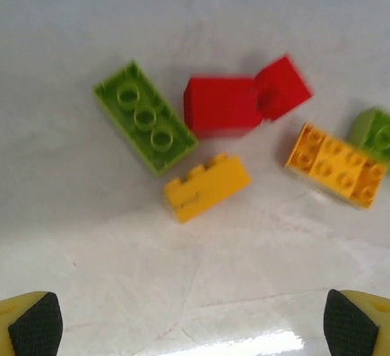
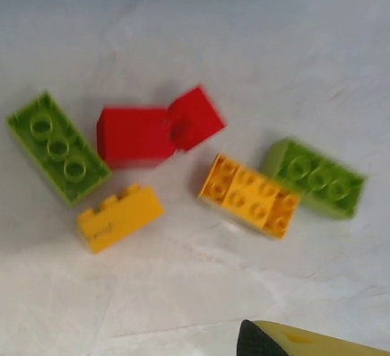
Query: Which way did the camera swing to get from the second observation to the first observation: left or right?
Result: Left.
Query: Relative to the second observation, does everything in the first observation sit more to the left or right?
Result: Right.
